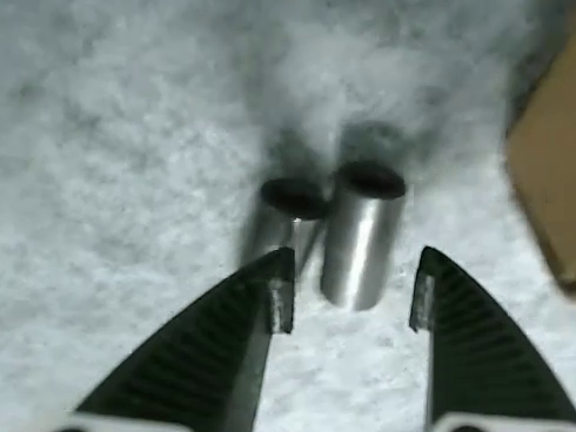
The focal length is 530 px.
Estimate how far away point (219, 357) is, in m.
0.091
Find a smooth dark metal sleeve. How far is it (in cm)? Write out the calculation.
Position in the image: (370, 191)
Endpoints: (345, 307), (375, 164)
Apparent size = √((375 − 345)² + (307 − 164)²) = 146 px
Real size ≈ 3.8 cm
Distance = focal length × real size / apparent size = 530 × 3.8 / 146 = 13.8 cm
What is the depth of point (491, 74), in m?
0.119
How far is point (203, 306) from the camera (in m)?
0.101
